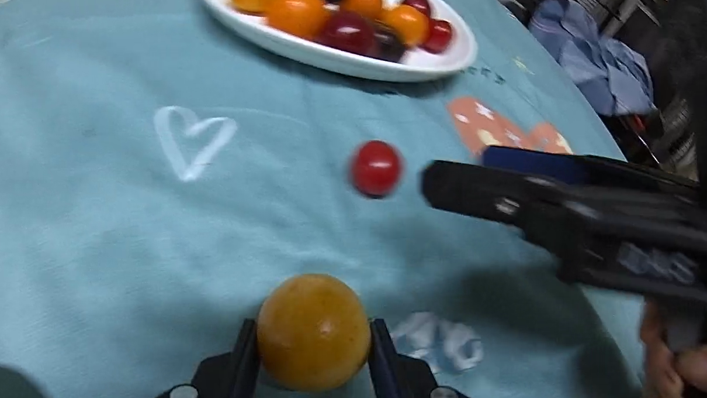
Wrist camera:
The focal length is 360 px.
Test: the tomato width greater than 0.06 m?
Nope.
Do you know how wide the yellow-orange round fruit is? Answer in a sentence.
The yellow-orange round fruit has a width of 0.035 m.
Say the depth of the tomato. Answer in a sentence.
Judging by eye, the tomato is 0.181 m from the camera.
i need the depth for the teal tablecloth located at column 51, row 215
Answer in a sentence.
The teal tablecloth lies at roughly 0.140 m from the camera.
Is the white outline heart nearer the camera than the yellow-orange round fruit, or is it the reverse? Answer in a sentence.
Of the yellow-orange round fruit and the white outline heart, the one nearer the lens is the yellow-orange round fruit.
